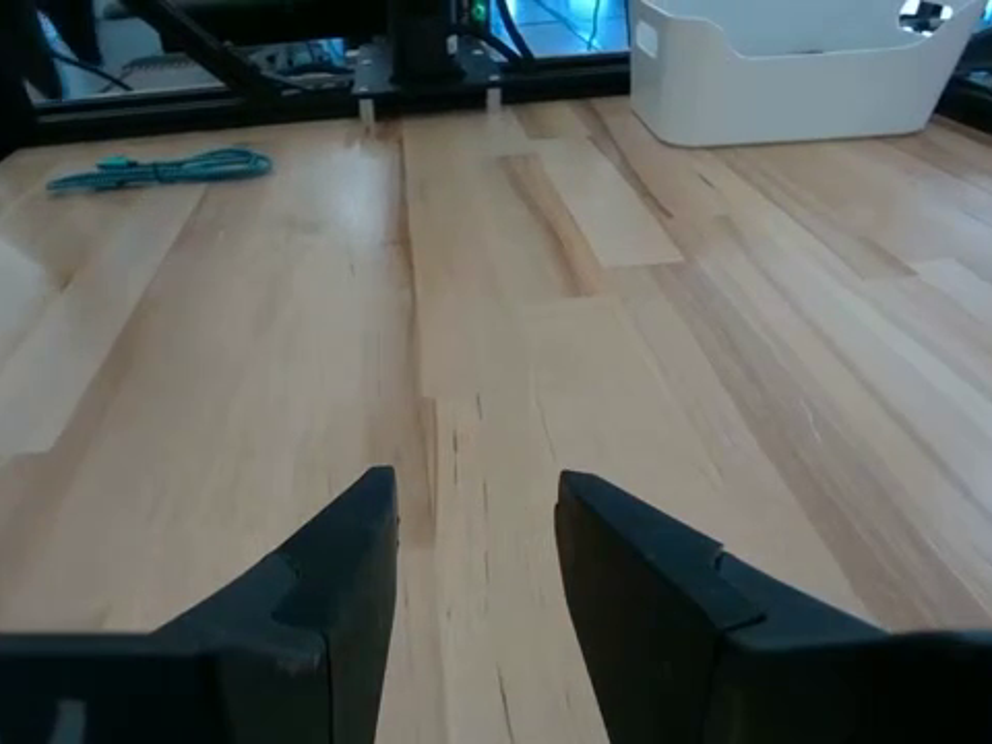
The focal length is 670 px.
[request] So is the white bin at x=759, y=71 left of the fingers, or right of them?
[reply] right
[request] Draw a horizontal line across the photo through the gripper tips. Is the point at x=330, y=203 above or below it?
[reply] above
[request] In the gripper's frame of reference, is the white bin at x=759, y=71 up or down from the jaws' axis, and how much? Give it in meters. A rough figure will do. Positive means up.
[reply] 0.09
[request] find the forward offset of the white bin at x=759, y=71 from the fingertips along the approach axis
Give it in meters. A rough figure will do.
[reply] 0.37
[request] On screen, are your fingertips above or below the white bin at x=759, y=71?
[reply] below
